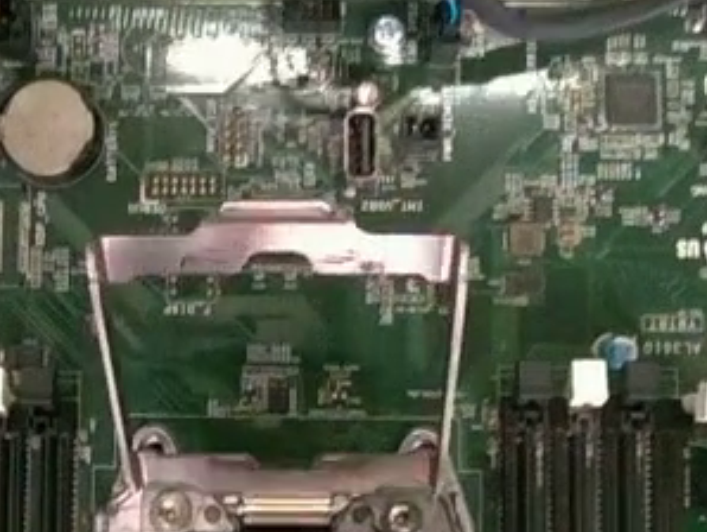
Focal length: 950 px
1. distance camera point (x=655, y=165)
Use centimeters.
It's about 20.3 centimeters away.
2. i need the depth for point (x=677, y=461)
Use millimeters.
Around 187 millimeters.
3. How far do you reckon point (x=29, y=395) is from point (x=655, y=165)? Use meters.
roughly 0.136 meters
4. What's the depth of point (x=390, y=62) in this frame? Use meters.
About 0.203 meters from the camera.
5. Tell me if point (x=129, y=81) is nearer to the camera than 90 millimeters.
No
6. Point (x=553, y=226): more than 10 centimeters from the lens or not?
Yes
